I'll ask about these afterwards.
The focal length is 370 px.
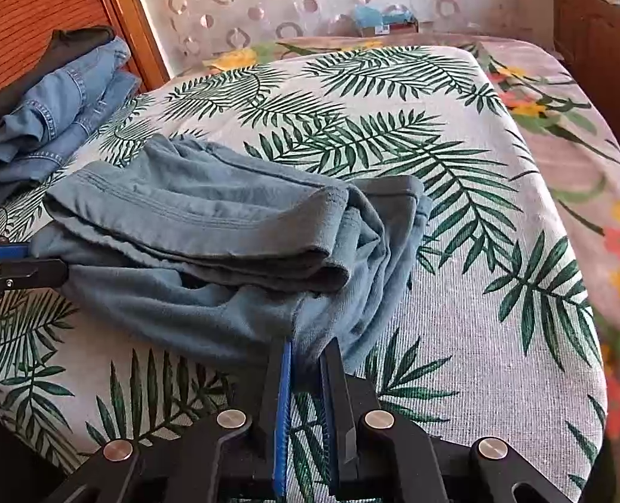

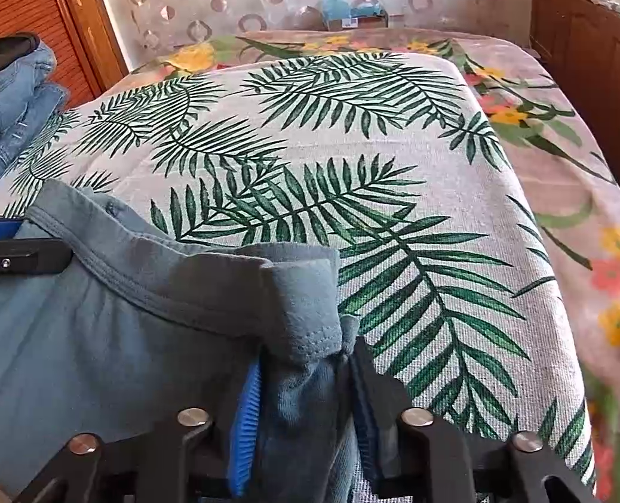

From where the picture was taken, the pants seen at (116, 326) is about 5.6 inches away.
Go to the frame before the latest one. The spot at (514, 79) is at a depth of 34.2 inches.
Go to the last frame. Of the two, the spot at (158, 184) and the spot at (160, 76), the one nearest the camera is the spot at (158, 184).
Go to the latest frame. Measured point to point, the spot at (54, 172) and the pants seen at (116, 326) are 9.5 inches apart.
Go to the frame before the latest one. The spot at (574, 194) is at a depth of 21.0 inches.
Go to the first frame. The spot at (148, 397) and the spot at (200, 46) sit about 94.9 inches from each other.
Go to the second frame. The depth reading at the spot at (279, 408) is 4.1 inches.
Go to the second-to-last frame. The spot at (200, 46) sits 80.0 inches from the camera.
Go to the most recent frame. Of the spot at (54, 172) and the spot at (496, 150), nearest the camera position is the spot at (496, 150).
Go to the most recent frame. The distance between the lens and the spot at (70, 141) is 12.9 inches.
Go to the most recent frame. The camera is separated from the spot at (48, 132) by 14.7 inches.
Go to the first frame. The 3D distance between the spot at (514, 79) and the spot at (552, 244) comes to 38.7 inches.
